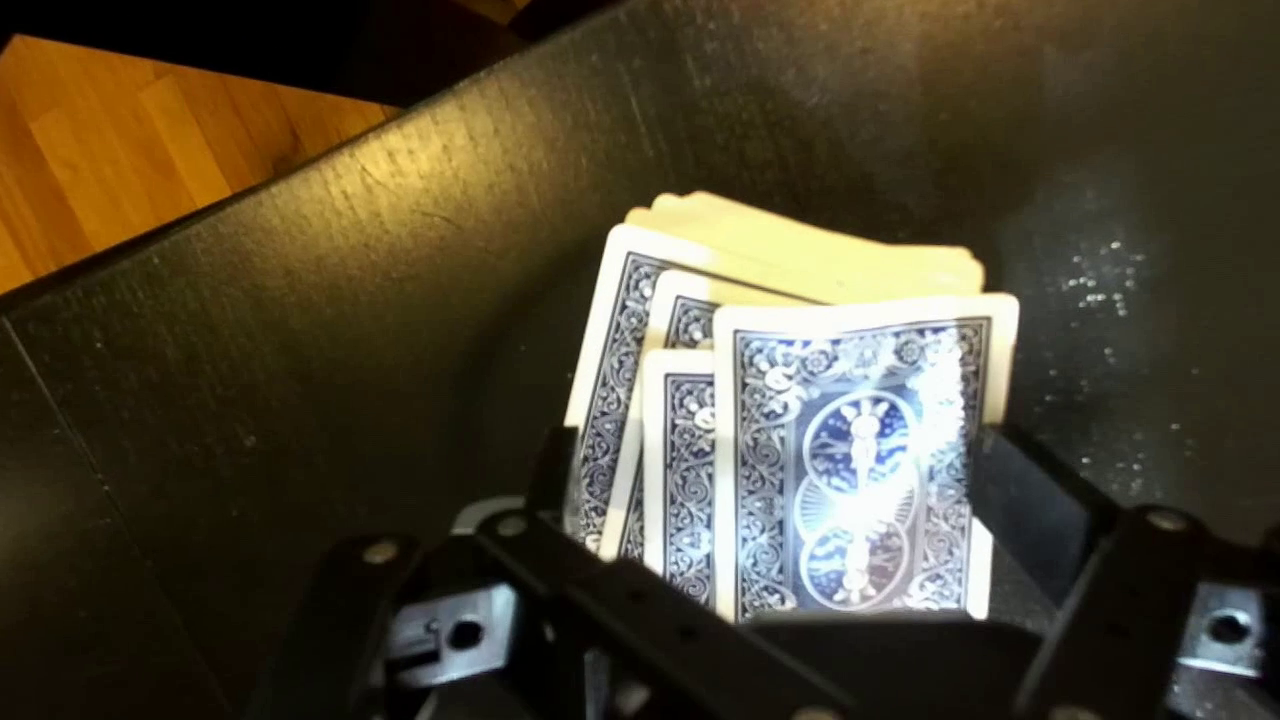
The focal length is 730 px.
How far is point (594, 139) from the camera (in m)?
0.159
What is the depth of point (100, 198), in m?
1.081
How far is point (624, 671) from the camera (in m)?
0.085
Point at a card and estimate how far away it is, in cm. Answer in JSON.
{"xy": [860, 386], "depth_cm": 14.8}
